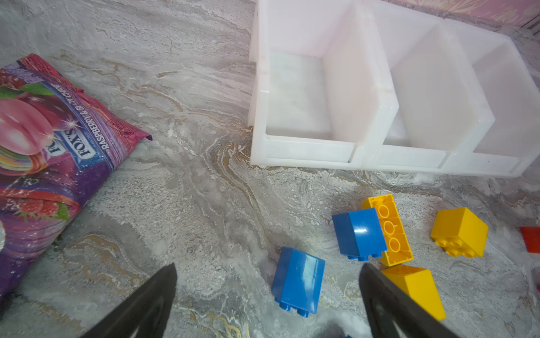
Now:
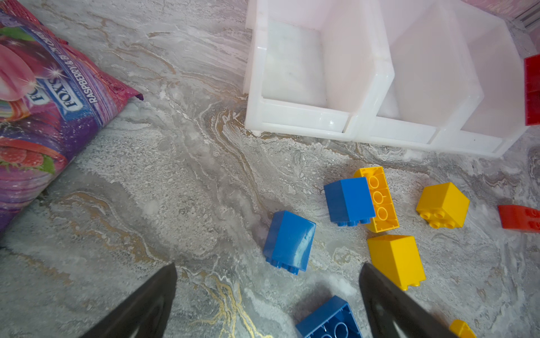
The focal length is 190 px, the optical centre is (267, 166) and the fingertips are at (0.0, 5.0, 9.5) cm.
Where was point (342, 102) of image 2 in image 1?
[347, 131]
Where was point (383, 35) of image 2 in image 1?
[385, 65]
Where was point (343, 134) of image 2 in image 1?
[349, 164]
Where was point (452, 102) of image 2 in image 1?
[462, 126]
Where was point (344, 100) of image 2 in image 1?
[349, 129]
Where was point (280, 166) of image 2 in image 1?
[286, 197]
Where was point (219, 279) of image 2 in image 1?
[227, 321]
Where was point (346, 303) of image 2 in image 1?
out of view
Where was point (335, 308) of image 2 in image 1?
out of view
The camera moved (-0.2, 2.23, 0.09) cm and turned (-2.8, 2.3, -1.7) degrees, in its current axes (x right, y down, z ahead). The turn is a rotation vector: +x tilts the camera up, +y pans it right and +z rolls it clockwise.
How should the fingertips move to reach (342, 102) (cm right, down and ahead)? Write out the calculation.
Match in image 1: (347, 131)
Lens distortion: small, but non-square pixels can throw off triangulation
Depth: about 21.3 cm
Right of the camera: about 8.4 cm
Down from the camera: about -6.7 cm
Offset = (right, down, depth) - fingertips = (8.4, -6.7, 21.3) - (0.0, 5.0, 9.5) = (8.4, -11.7, 11.8) cm
Would closing now pinch that exact spot? no
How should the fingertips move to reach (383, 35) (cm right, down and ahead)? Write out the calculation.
Match in image 1: (385, 65)
Lens distortion: small
Without the rotation = (385, 65) rotated by (2.8, -2.3, 1.7) degrees = (381, 59)
Disparity in y = 59 - 35 = 24 px
Pixels from centre = 59 - 166 = -107 px
Depth = (focal length * move down - pixels from centre * move ahead) / disparity = (190 * 2.23 - (-107) * 0.09) / 24 = (423.7 - (-9.63)) / 24 = 433.33 / 24 = 18.1 cm
Right of the camera: about 11.1 cm
Down from the camera: about -11.7 cm
Offset = (right, down, depth) - fingertips = (11.1, -11.7, 18.1) - (0.0, 5.0, 9.5) = (11.1, -16.7, 8.6) cm
Would closing now pinch that exact spot? no
